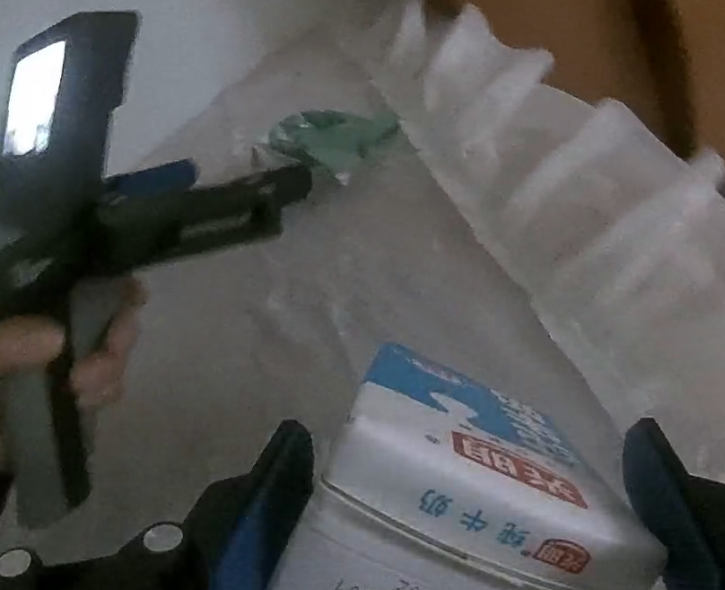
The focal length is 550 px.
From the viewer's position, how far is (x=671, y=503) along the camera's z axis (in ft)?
0.26

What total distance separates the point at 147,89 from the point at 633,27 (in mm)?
387

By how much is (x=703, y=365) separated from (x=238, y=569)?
190 mm

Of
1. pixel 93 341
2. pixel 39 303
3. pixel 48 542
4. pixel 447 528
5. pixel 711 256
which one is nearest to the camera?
pixel 447 528

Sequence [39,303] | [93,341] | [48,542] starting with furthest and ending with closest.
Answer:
[48,542] → [93,341] → [39,303]

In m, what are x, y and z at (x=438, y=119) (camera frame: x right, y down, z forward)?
(0.046, -0.113, 0.340)

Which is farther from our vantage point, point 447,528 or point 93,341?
point 93,341

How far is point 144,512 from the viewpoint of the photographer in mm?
311

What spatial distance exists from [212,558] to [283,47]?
42.3 cm

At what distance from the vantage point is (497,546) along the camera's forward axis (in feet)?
0.27

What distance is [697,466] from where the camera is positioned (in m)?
0.17

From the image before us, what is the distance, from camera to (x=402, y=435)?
0.290ft

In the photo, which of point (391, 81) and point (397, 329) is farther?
point (391, 81)

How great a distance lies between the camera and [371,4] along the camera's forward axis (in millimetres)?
412

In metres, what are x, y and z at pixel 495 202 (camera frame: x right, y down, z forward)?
(0.070, -0.050, 0.285)

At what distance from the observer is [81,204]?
16.7cm

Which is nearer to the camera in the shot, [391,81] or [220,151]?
[391,81]

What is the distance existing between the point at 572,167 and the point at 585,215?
0.03m

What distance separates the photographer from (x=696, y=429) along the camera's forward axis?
179 mm

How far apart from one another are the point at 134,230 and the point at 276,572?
119 millimetres

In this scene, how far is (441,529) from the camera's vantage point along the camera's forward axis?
0.273ft

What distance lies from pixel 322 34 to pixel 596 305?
0.33 m

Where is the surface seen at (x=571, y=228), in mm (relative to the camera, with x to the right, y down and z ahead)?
(100, -32, 251)
